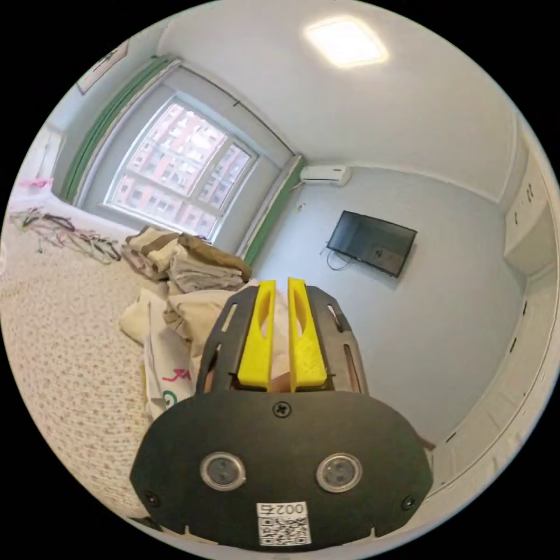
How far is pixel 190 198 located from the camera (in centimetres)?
223.2

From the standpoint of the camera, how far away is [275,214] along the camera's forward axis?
2.788 meters

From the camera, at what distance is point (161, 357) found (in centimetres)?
24.9

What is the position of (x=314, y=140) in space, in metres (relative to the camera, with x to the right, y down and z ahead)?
(0.494, -2.192, 1.914)

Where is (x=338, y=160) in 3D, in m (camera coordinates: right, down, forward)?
(0.897, -1.998, 2.110)

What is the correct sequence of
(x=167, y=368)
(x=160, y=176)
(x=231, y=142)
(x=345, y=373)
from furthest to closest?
(x=231, y=142) > (x=160, y=176) > (x=167, y=368) > (x=345, y=373)

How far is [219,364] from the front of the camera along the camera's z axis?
62 mm

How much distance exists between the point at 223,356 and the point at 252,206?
10.131 ft

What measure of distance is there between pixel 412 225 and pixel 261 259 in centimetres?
239.6

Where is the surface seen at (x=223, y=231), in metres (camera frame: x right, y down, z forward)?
(-1.030, -0.924, 2.675)

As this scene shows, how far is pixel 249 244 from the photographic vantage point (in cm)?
280.1

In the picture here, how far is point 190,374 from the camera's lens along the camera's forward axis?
26.0 centimetres

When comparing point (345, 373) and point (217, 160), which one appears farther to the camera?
point (217, 160)

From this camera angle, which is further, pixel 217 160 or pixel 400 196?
pixel 217 160

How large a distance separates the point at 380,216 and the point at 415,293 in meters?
1.008

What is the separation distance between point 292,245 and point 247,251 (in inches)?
32.85

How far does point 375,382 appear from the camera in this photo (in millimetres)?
1353

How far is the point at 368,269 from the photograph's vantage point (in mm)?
1701

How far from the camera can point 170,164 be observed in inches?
69.19

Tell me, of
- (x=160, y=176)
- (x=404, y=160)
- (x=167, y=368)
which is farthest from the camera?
(x=160, y=176)

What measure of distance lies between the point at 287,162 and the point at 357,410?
335.3cm

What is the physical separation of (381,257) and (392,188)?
101.5cm

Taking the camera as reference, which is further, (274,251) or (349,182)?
(274,251)
